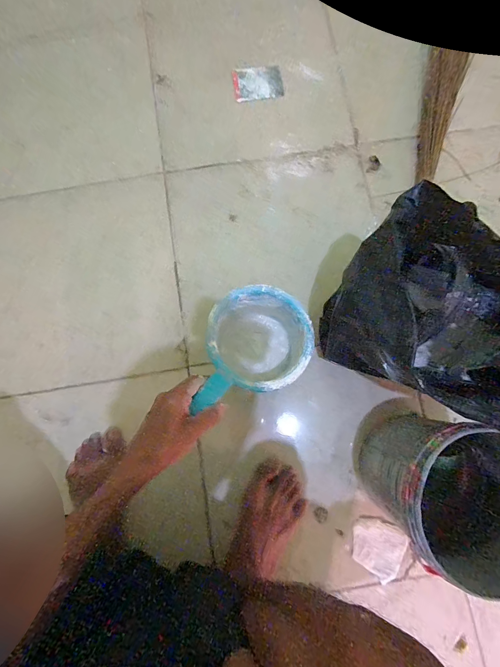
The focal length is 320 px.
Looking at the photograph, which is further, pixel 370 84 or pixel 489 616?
pixel 370 84

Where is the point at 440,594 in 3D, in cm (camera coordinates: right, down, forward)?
(31.1, 42.8, 51.5)

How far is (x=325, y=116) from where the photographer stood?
67.2cm

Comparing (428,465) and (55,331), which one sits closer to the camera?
(428,465)

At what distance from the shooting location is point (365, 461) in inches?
21.33

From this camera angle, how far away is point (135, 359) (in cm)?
60.3

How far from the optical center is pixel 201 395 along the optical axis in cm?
39.5

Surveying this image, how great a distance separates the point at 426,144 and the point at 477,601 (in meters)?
0.832

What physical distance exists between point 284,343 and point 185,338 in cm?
19.6

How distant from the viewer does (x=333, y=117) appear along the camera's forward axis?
66.9cm

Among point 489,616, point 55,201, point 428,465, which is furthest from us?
point 55,201

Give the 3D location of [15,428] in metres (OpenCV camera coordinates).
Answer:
(-0.434, 0.175, 0.582)

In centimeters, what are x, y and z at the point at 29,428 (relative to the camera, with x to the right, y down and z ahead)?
(-40.7, 17.6, 58.1)

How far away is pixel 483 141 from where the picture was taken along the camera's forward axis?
2.226 feet

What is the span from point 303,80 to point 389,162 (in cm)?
26.4

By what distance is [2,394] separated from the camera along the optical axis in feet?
1.977

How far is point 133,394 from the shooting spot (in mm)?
588

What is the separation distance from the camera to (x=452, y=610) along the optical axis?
511 mm

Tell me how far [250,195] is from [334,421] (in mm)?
467

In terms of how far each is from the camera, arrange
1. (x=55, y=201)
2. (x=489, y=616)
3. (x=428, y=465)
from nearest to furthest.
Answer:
(x=428, y=465) → (x=489, y=616) → (x=55, y=201)

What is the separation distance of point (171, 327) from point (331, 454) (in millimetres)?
370

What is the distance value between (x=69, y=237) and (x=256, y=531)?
2.173 feet
